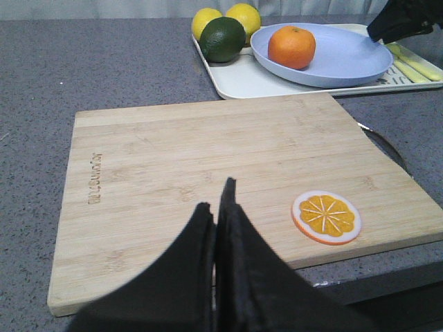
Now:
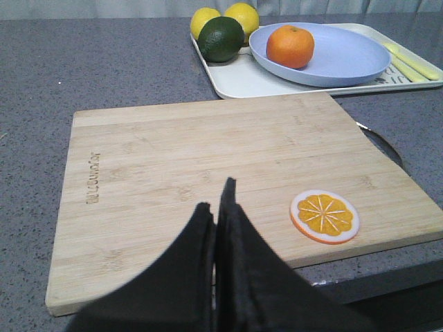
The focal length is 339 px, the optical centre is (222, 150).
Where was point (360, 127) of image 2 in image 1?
[361, 128]
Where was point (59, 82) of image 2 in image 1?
[61, 82]
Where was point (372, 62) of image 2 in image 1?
[374, 63]
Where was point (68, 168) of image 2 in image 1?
[70, 168]
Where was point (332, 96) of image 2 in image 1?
[334, 97]
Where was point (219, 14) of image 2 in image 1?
[220, 14]
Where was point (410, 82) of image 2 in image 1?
[412, 83]
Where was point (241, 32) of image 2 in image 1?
[242, 33]
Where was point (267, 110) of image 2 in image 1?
[269, 110]
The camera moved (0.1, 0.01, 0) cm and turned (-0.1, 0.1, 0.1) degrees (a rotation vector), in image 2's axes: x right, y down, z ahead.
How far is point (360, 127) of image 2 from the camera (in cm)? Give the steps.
Match in image 1: (361, 128)
Lens distortion: small
Without the rotation = (361, 128) rotated by (0.1, -0.1, -0.1) degrees = (360, 127)
Shift in x = 360 - 360 = 0 px, too small to triangulate
Depth: about 42.8 cm
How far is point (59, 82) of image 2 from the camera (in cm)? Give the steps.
Match in image 1: (61, 82)
Lens distortion: small
Without the rotation = (61, 82) rotated by (0.1, -0.1, -0.1) degrees = (60, 82)
Shift in x = 60 - 59 = 1 px, too small to triangulate
Depth: about 48.7 cm
